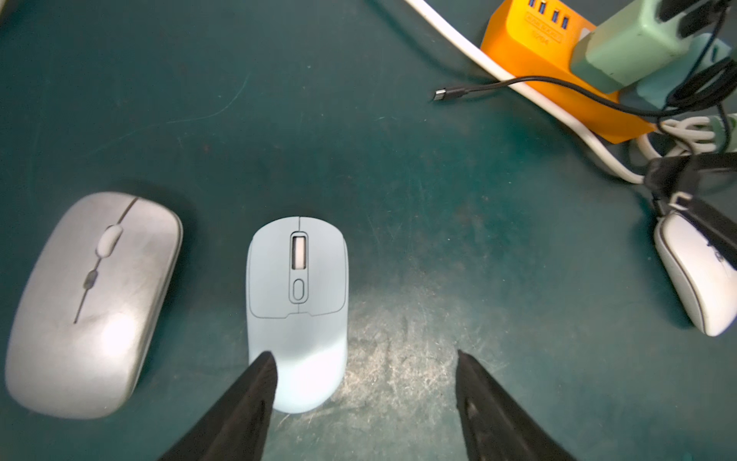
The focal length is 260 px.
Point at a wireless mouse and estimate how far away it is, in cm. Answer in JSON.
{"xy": [298, 252], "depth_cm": 14.6}
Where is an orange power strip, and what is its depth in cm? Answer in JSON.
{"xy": [536, 31], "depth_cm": 19.0}
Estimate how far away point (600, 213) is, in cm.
22.7
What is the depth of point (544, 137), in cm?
22.1
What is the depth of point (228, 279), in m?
0.16
